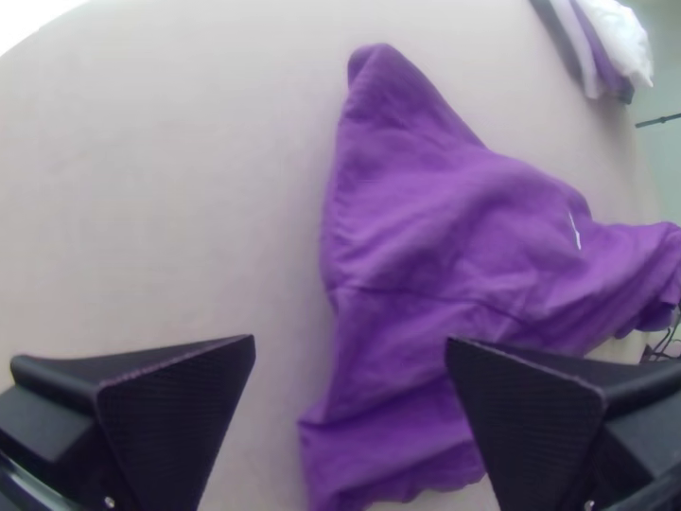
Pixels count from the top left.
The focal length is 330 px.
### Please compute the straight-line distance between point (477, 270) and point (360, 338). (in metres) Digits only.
0.071

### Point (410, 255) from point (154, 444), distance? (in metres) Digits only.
0.117

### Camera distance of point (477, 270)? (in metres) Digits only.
0.158

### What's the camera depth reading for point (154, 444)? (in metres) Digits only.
0.053

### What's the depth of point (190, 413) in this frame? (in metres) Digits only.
0.068

